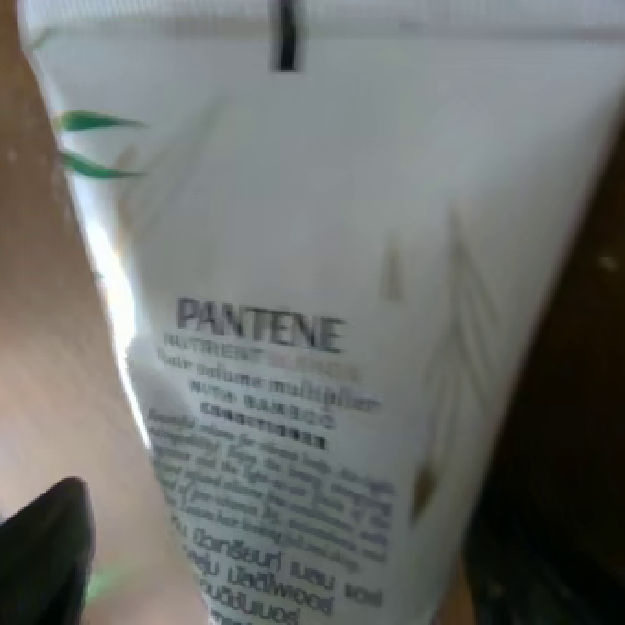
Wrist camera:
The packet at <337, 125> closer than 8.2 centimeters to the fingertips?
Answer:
Yes
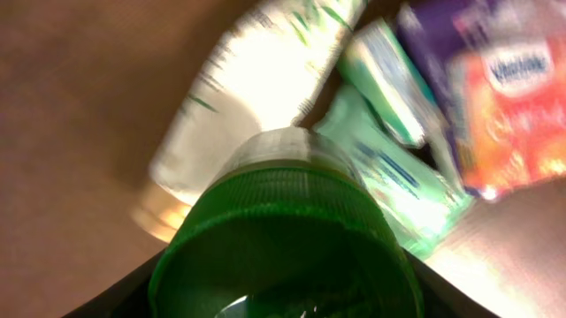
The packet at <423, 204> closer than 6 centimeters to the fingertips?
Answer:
No
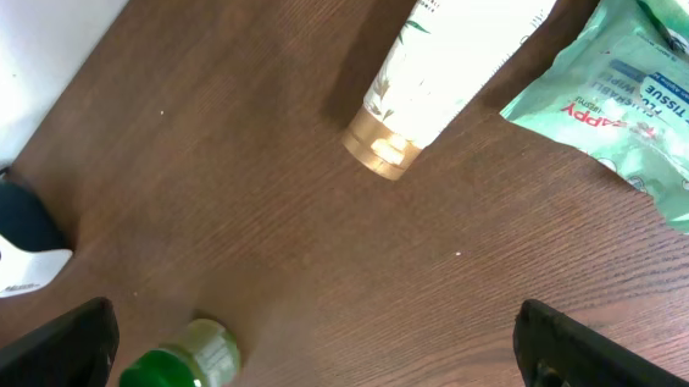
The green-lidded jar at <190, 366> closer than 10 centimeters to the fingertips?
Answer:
No
